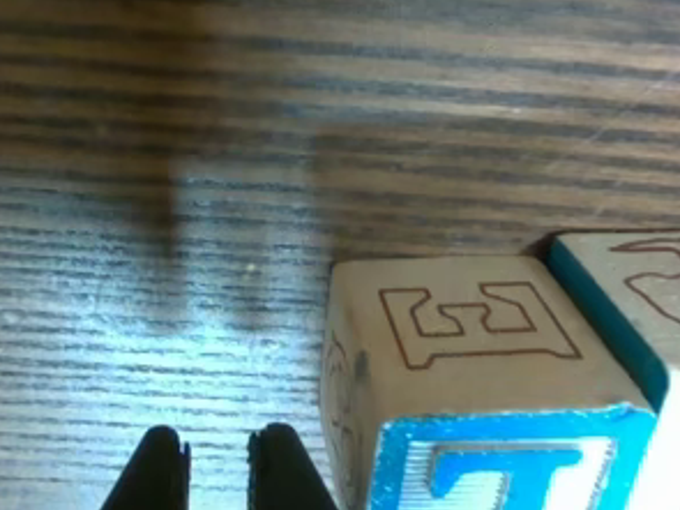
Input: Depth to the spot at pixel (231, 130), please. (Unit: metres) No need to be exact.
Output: Maybe 0.09 m.
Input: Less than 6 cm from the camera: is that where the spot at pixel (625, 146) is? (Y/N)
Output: N.
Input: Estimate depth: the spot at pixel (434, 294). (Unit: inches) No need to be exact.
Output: 4 in from the camera.
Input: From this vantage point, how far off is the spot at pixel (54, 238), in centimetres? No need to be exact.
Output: It's 10 cm away.
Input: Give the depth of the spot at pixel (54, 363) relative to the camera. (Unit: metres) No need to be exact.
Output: About 0.11 m from the camera.
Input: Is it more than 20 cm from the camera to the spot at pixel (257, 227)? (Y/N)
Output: N.
